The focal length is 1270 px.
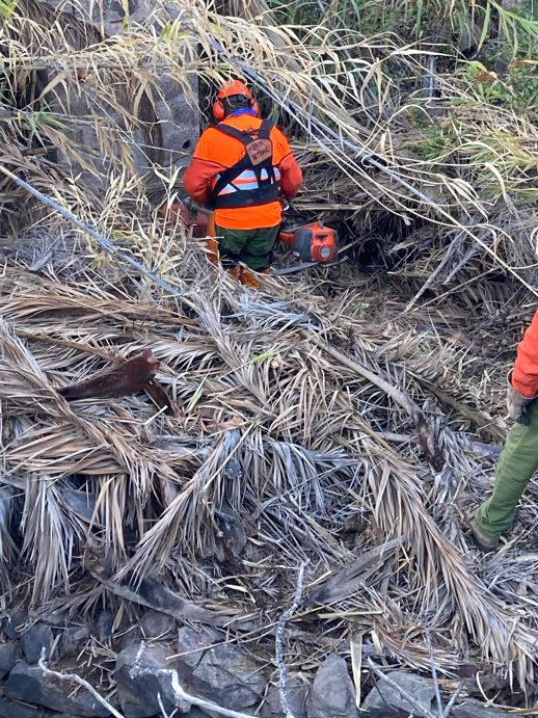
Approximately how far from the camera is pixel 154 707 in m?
4.34

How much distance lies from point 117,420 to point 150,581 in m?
0.54

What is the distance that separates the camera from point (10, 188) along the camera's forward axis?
521 cm

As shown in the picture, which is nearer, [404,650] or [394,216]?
[404,650]

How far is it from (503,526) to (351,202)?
1.84 meters

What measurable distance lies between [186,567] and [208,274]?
1.17 metres

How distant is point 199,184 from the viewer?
197 inches

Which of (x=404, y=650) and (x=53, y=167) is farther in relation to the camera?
(x=53, y=167)

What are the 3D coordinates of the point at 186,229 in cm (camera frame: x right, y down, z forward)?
(-33, -52, 509)

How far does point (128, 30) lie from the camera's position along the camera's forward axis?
4832mm

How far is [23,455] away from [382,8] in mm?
3043

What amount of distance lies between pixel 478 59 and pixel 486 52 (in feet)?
0.20

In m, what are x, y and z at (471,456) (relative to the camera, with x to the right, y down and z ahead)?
(0.75, 0.35, 4.81)

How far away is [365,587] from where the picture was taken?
4.33 metres

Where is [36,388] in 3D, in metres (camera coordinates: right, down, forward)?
(-0.78, 0.09, 4.36)

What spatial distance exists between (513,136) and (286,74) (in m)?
1.14

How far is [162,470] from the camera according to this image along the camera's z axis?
4269mm

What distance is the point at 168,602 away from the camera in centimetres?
431

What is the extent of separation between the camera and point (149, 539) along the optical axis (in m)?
4.23

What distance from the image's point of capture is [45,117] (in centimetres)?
498
